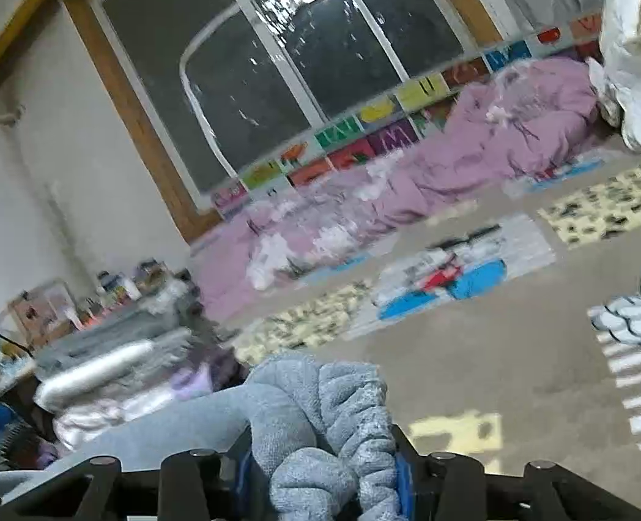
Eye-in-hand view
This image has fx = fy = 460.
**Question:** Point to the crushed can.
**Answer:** No crushed can visible.

**Question:** Where in the image do you see the beige cartoon-printed carpet, and how far from the camera (in feet)?
**Answer:** (x=511, y=379), 1.0 ft

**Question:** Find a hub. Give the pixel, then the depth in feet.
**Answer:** No hub in this image.

